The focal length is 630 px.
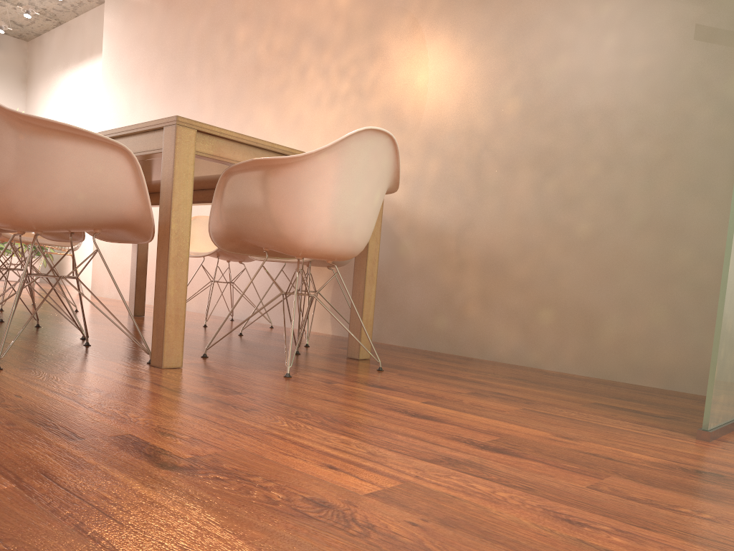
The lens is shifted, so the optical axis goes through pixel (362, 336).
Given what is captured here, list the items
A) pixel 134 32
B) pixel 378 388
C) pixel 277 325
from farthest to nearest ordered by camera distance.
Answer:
pixel 134 32
pixel 277 325
pixel 378 388

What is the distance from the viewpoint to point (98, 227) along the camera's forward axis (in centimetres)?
208

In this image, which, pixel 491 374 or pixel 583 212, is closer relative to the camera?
pixel 491 374

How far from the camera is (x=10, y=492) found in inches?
34.7

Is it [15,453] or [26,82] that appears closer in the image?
[15,453]

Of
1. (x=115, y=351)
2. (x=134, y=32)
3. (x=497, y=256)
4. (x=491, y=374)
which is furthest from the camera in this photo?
(x=134, y=32)

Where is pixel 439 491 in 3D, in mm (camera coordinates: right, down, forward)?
(128, 255, 1045)

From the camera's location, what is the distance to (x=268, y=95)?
4382 millimetres

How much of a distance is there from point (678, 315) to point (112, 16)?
5701 mm

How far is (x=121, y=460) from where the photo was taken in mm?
1065

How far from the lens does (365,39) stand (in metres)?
3.77

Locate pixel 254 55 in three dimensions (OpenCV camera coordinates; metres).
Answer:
(-0.76, -1.99, 4.48)

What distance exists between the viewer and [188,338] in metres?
3.03

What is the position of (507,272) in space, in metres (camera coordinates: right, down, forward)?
(0.72, -0.32, 3.14)

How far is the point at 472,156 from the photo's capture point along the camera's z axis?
10.8ft

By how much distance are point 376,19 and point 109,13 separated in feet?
11.6

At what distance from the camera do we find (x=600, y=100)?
2.83m

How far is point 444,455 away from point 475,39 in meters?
2.69

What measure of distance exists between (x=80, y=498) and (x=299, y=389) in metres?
1.05

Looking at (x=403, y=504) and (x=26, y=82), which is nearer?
(x=403, y=504)

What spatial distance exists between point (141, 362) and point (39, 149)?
74cm

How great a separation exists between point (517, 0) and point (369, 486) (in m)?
2.90

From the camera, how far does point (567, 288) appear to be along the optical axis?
116 inches
